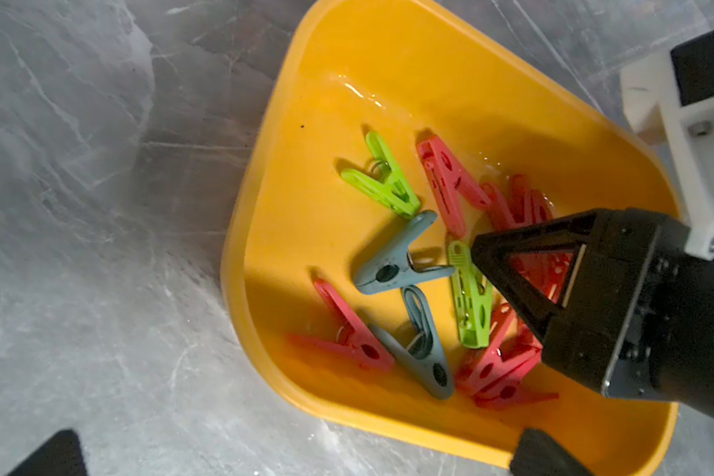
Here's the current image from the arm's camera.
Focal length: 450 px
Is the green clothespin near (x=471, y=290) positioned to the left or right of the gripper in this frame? Right
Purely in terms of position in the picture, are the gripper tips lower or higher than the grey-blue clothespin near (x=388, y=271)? Lower
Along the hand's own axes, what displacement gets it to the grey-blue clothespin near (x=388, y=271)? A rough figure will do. Right: 41 mm; down: 46 mm; forward: 127 mm
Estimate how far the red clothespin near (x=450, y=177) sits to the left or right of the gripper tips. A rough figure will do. Right: 81 mm
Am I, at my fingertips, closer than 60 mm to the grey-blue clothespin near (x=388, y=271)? Nope
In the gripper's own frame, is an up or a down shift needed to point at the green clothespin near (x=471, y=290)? Down
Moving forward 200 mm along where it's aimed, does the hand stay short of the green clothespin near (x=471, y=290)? Nope
